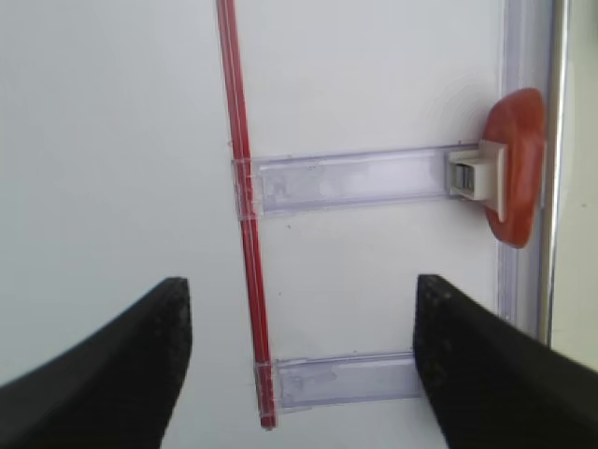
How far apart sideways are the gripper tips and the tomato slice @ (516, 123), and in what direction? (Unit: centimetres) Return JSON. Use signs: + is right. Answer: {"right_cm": 10.6}
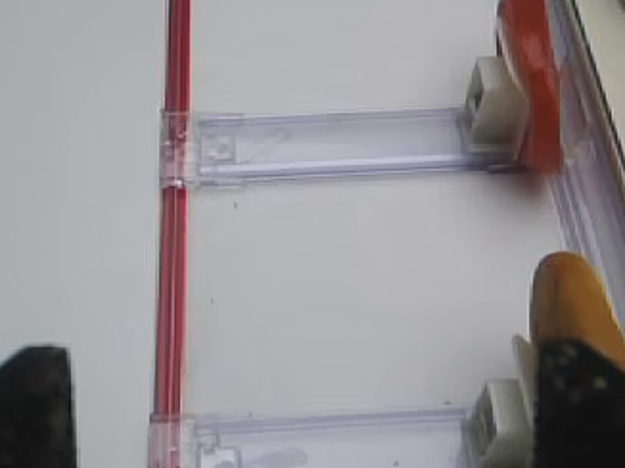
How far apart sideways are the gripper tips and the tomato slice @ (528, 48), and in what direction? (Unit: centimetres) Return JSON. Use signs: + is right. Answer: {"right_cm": 9.1}
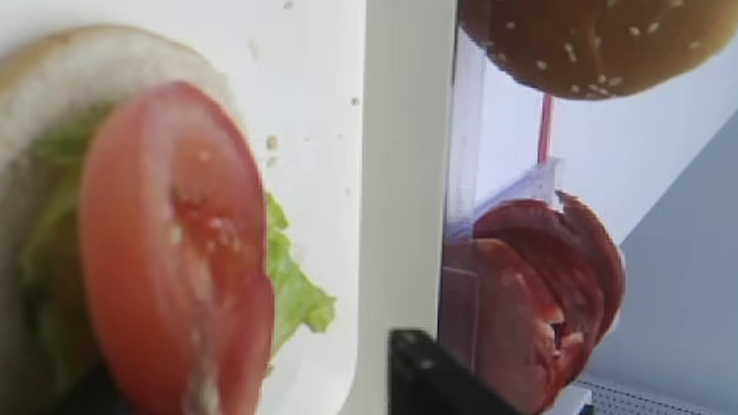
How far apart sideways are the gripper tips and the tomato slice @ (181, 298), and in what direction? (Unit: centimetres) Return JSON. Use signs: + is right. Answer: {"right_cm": -1.4}
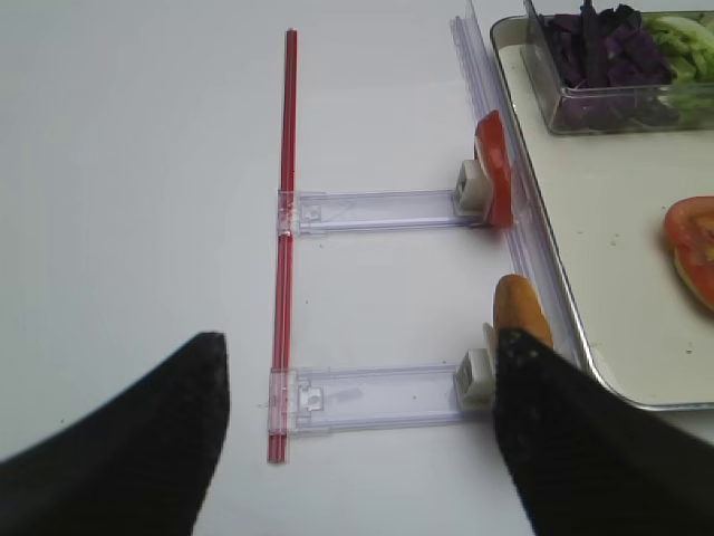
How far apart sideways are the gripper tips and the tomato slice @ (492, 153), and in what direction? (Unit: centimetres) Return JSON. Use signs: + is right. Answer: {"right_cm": 9.1}
